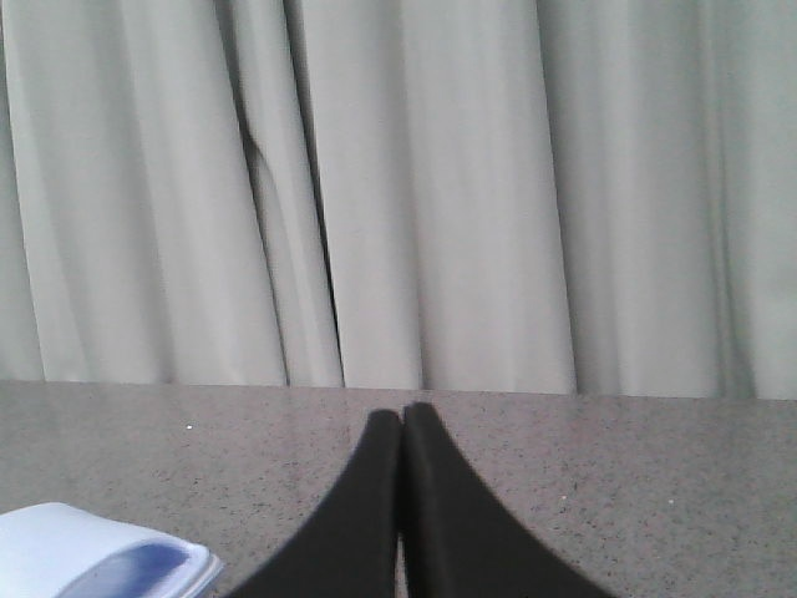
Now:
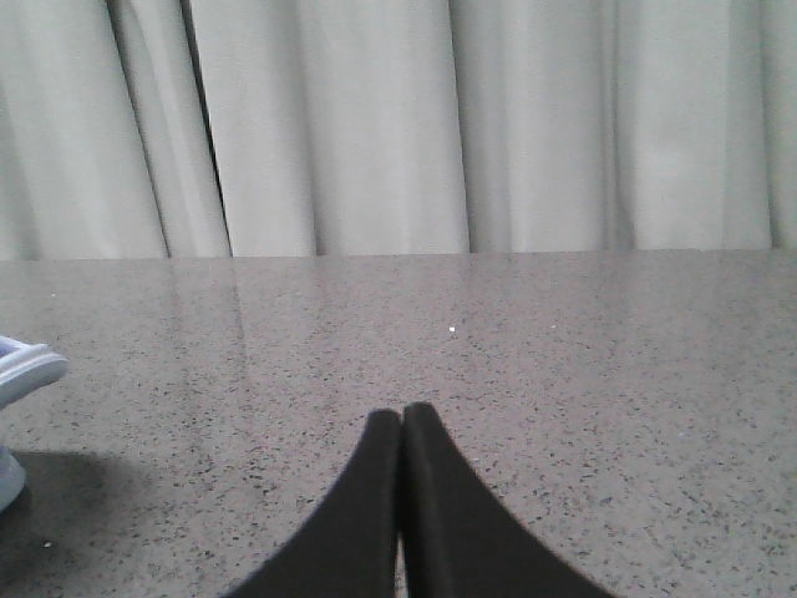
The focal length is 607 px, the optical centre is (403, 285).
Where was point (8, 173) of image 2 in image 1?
[154, 306]
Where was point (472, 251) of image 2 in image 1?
[580, 392]
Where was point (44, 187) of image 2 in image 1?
[184, 318]
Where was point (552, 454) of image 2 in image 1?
out of view
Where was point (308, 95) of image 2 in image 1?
[419, 241]
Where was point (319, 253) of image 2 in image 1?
[427, 387]
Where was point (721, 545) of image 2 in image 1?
out of view
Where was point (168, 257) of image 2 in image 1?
[288, 385]
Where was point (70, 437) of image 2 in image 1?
out of view
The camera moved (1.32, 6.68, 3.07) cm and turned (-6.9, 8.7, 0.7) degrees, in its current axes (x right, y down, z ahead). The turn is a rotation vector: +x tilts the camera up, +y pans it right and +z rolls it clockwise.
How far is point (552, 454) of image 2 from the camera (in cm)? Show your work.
Same point in image 1: out of view, so can't triangulate
Estimated depth ~ 29.6 cm
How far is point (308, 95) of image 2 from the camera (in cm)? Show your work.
Same point in image 1: (419, 241)
Lens distortion: small
Corrected for the turn = (419, 241) rotated by (6.9, -8.7, -0.7) degrees = (325, 166)
Disparity in y = 166 - 95 = 71 px
Pixels from centre = 166 - 285 = -119 px
Depth = (focal length * move down - pixels from centre * move ahead) / disparity = (607 * 6.68 - (-119) * 3.07) / 71 = (4054.76 - (-365.33)) / 71 = 4420.09 / 71 = 62.3 cm
